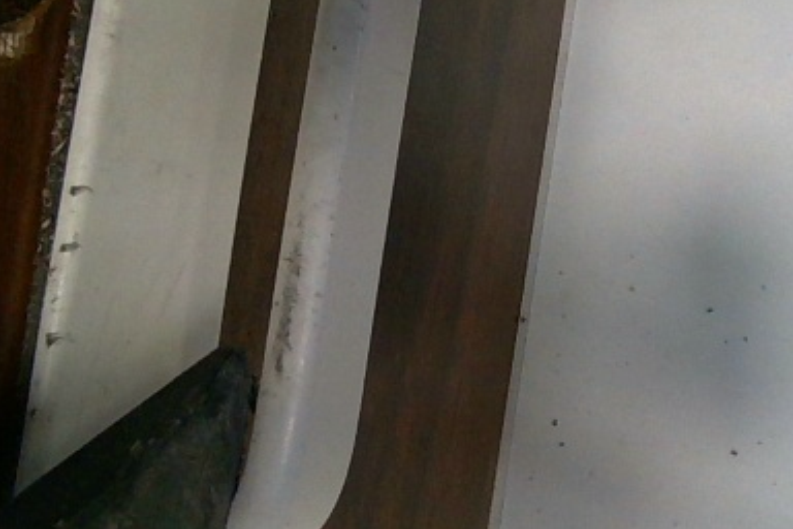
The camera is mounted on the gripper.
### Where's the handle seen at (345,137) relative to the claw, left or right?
Left, that's it.

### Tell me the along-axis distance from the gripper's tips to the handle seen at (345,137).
About 11 millimetres, forward only.

